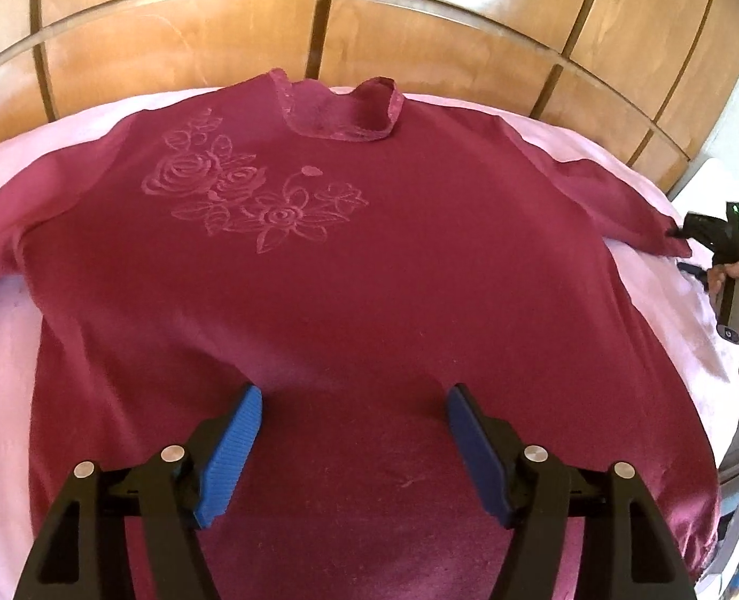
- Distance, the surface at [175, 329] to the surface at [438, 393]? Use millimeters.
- 111 mm
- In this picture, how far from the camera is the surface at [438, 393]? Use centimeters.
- 12.7 cm
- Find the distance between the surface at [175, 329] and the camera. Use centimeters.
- 11.7 cm
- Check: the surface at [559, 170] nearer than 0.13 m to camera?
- No
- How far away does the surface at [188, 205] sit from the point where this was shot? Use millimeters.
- 152 mm
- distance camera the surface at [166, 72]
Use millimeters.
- 289 mm
